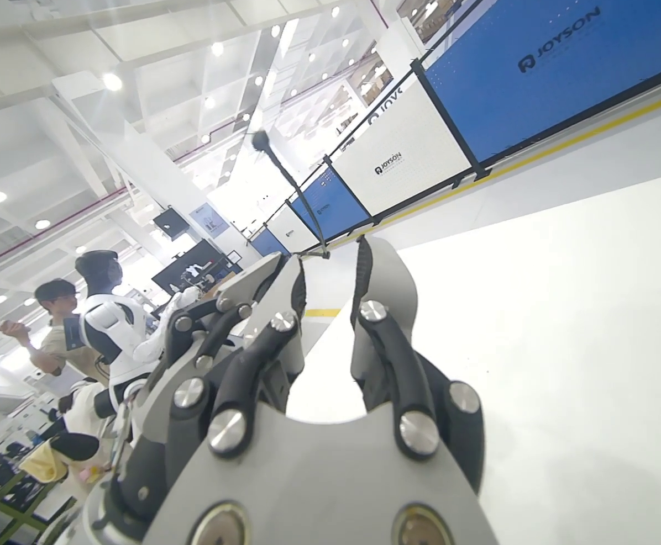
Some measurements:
<question>Work out how far the spot at pixel [143, 95] is from the camera's viewpoint. Roughly is fine. Reply in plain English.</question>
<answer>It's 3.9 metres away.</answer>
<question>How much distance separates the camera from the spot at pixel [371, 186]? Roughly is fine. Reply in plain English.</question>
<answer>About 2.8 metres.</answer>
<question>The spot at pixel [548, 291] is how far from the camera? Roughly is fine. Reply in plain English.</question>
<answer>The camera is 0.3 metres from the spot at pixel [548, 291].</answer>
<question>Would the spot at pixel [530, 381] be more than 0.4 metres from the camera in this shot? Write 1 for yes and 0 for no.</question>
<answer>0</answer>
<question>dist the spot at pixel [530, 381] to the spot at pixel [143, 95]? Roughly is fine. Reply in plain English.</question>
<answer>Somewhere around 5.7 metres.</answer>
<question>how far away is the spot at pixel [618, 418] from the camera in this shot
Roughly is fine. Reply in plain English.</question>
<answer>0.2 metres, roughly.</answer>
